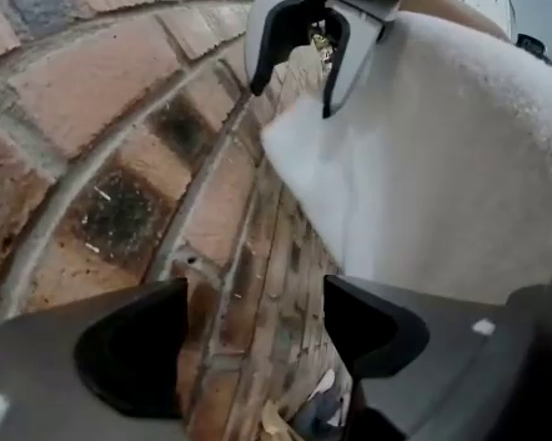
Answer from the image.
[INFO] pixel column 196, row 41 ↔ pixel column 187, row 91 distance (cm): 6.1
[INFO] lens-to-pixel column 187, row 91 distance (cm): 11.1
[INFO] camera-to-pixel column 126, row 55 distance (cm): 6.3
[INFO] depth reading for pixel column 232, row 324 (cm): 15.6
